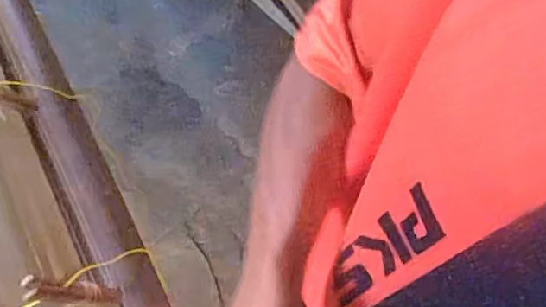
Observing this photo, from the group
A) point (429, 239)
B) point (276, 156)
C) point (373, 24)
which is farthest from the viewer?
point (276, 156)

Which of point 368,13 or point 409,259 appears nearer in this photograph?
point 409,259

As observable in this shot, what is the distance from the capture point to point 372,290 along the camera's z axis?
13.47 inches

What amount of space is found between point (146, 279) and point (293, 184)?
0.151m

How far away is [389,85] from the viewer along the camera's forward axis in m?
0.334

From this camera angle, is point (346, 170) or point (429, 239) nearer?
point (429, 239)

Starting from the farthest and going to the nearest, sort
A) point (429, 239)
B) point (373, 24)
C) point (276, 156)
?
point (276, 156)
point (373, 24)
point (429, 239)

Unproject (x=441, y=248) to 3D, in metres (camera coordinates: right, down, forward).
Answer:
(0.083, 0.047, 0.280)

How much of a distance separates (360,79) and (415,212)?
0.102 meters

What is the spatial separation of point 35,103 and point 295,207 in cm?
27.2

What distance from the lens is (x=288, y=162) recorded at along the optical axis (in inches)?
14.51

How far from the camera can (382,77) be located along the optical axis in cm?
33.6

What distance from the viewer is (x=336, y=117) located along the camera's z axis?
1.211 feet

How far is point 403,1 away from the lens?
0.315 meters

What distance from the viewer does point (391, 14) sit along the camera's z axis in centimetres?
32.4

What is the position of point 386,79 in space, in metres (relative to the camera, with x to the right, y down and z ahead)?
(0.067, -0.043, 0.334)

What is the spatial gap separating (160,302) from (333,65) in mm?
218

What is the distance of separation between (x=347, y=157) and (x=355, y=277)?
0.075 meters

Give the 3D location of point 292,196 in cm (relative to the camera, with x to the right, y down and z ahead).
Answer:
(1.2, 2.7, 35.4)

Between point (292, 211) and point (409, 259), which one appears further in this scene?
point (292, 211)

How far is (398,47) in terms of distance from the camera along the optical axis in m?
0.322

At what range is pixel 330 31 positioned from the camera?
35.9 cm
